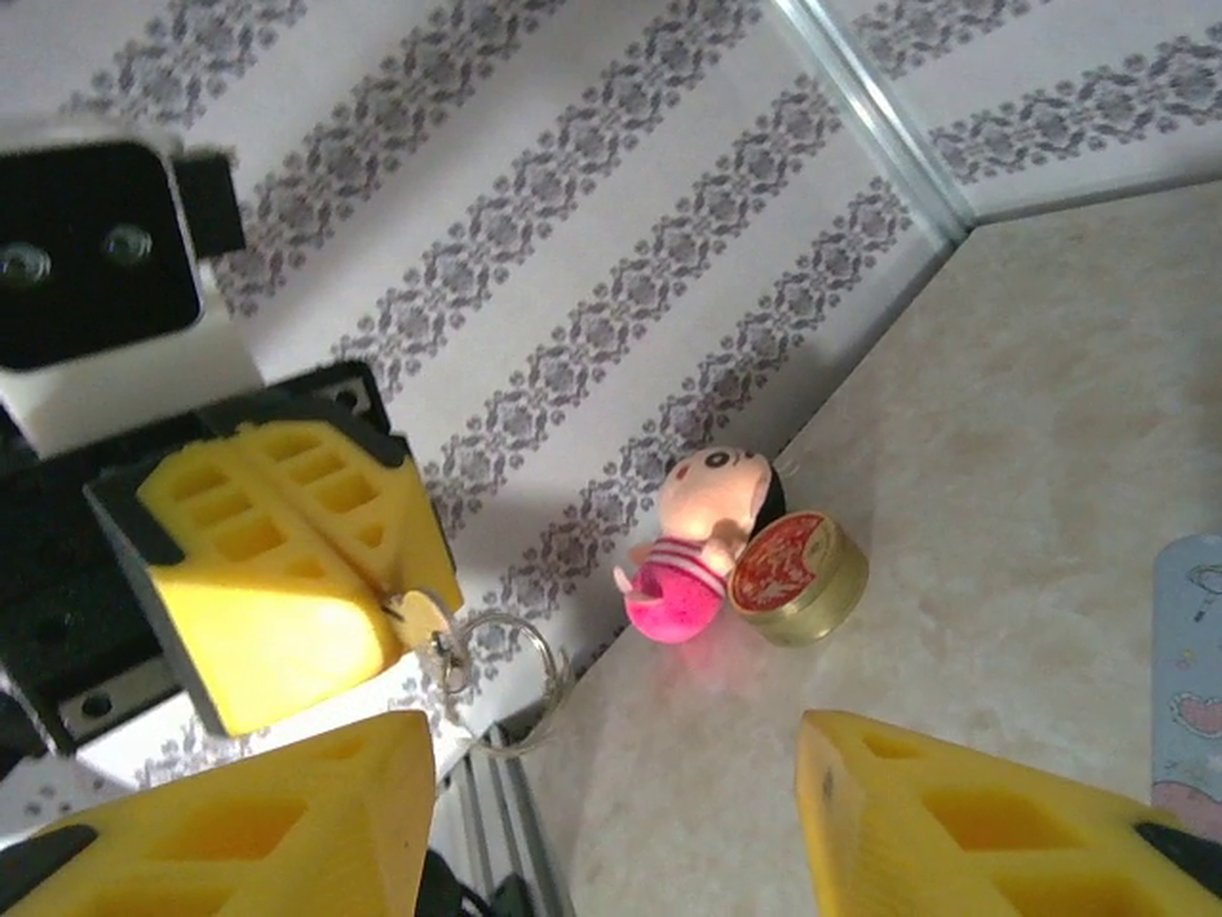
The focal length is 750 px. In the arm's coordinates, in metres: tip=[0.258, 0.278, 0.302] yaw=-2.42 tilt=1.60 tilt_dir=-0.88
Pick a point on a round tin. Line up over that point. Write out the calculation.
Round tin: at (799, 577)
Going straight down, the gripper lands: below the picture
Gap right in the picture ≈ -0.044 m
Gap up in the picture ≈ 0.375 m
Picture right, in the arm's axes = (cos(yaw), sin(yaw)) = (cos(-2.42), sin(-2.42)) = (-0.751, -0.661)
Picture up, in the arm's axes = (-sin(yaw), cos(yaw)) = (0.661, -0.751)
Move = gap right × picture right + gap up × picture up = -0.044 × (-0.751, -0.661) + 0.375 × (0.661, -0.751) = (0.281, -0.253) m
Goal = tip + move = (0.258, 0.278) + (0.281, -0.253) = (0.539, 0.025) m
Distance to move = √(0.281² + (-0.253)²) = 0.378 m
Already lined up (within 0.02 m)? 0.378 ≥ 0.02, so no
